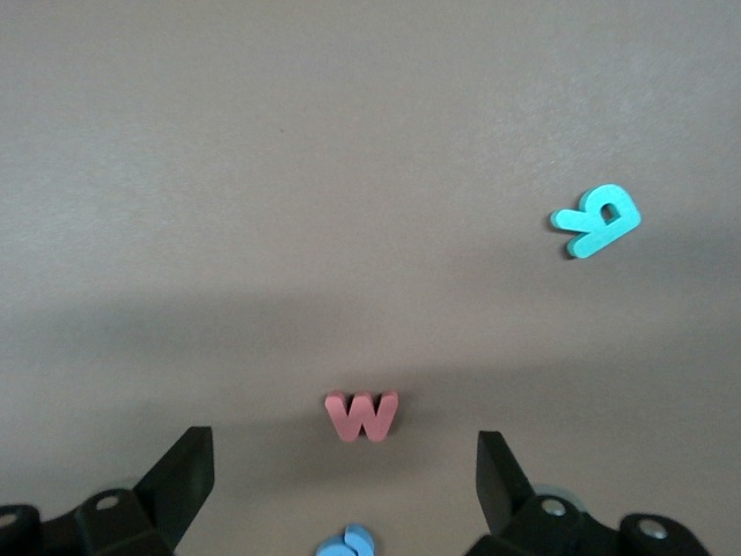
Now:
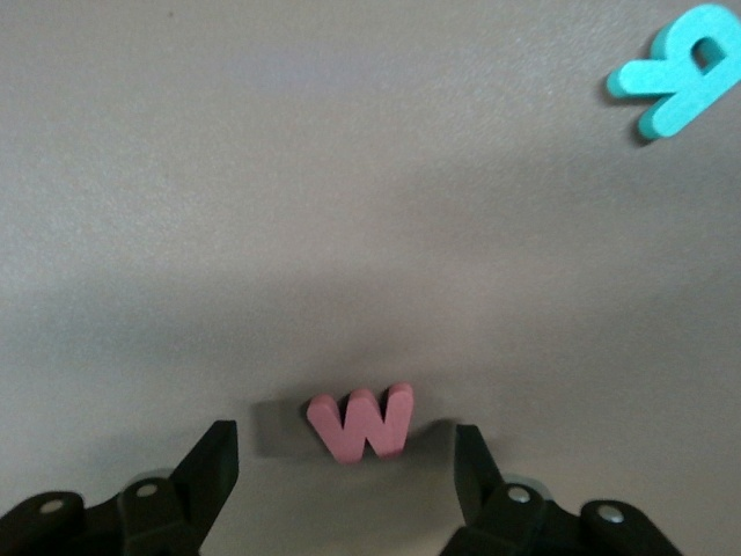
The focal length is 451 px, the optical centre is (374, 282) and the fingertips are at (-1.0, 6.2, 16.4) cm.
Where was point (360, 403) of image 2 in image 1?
[361, 400]
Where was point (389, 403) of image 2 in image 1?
[381, 403]
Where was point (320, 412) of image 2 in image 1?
[333, 403]
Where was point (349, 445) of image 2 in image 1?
[350, 428]
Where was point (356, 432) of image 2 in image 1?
[356, 420]
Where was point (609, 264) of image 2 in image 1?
[539, 331]
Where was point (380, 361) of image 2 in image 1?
[378, 374]
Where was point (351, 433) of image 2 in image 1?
[352, 420]
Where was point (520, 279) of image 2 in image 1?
[480, 332]
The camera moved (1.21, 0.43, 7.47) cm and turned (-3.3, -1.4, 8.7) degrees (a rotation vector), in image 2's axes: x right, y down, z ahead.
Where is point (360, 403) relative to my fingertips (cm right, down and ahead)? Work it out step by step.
Same point in image 1: (361, 400)
Lens distortion: small
Without the rotation = (361, 400) rotated by (3.3, 1.4, -8.7) degrees = (388, 372)
Parallax in y = 372 - 403 = -31 px
Pixels from centre = 372 - 282 = 90 px
Depth = (focal length · move down - pixels from centre · move ahead) / parallax = (451 · 0.43 - 90 · 7.47) / (-31) = (193.93 - 672.3) / (-31) = -478.37 / (-31) = 15.4 cm
Right of the camera = (x - centre x) · depth / focal length = (360 - 374) · 15.4 / 451 = -0.5 cm
Down from the camera = (y - centre y) · depth / focal length = (403 - 282) · 15.4 / 451 = 4.1 cm
From the fingertips = (right, down, depth) - fingertips = (-0.5, 4.1, 15.4) - (-1.0, 6.2, 16.4) = (0.5, -2.1, -1.0) cm
Between the fingers? no
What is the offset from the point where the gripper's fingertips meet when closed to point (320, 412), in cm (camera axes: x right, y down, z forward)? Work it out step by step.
Same point in image 1: (333, 403)
Lens distortion: small
Without the rotation = (333, 403) rotated by (3.3, 1.4, -8.7) degrees = (361, 379)
Parallax in x = 361 - 320 = 41 px
Pixels from centre = 361 - 374 = -13 px
Depth = (focal length · move right - pixels from centre · move ahead) / parallax = (451 · 1.21 - (-13) · 7.47) / 41 = (545.71 - (-97.11)) / 41 = 642.82 / 41 = 15.7 cm
Right of the camera = (x - centre x) · depth / focal length = (320 - 374) · 15.7 / 451 = -1.9 cm
Down from the camera = (y - centre y) · depth / focal length = (412 - 282) · 15.7 / 451 = 4.5 cm
From the fingertips = (right, down, depth) - fingertips = (-1.9, 4.5, 15.7) - (-1.0, 6.2, 16.4) = (-0.9, -1.7, -0.7) cm
Between the fingers? maybe
